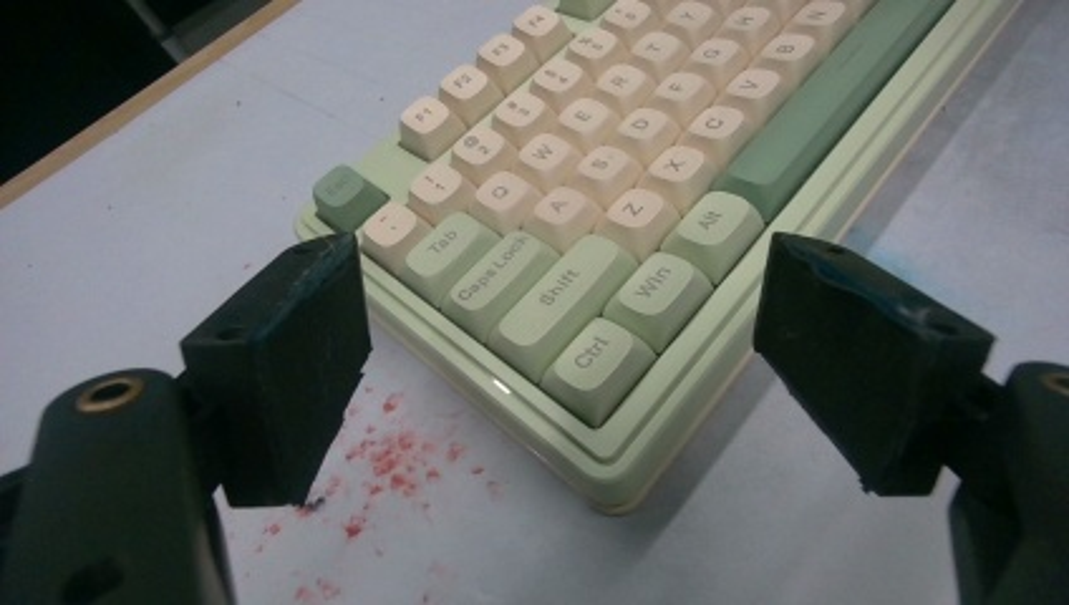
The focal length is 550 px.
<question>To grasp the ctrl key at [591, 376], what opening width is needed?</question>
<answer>Approximately 1.7 cm</answer>
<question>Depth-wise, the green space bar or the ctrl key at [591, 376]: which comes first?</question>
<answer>The ctrl key</answer>
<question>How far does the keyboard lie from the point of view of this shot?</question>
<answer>Approximately 16.0 cm</answer>
